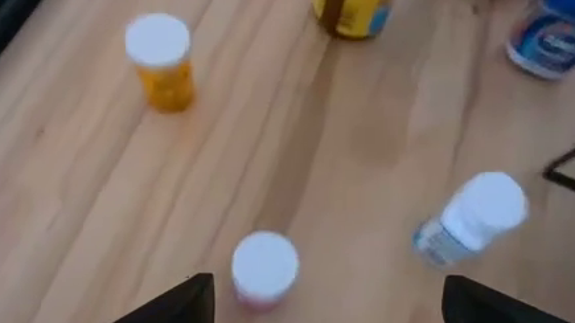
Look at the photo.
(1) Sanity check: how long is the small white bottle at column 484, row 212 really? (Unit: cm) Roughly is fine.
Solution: Looks like 9 centimeters.
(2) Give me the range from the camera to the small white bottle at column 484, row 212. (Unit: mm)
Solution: It's 269 millimeters away.
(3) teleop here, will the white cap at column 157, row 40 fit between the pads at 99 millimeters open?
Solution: Yes
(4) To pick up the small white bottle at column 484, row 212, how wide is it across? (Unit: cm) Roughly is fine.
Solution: Around 4 centimeters, I'd say.
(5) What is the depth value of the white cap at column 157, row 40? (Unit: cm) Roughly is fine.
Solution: About 30 centimeters from the camera.
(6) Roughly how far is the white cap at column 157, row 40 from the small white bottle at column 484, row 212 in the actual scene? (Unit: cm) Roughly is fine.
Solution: 25 centimeters or so.
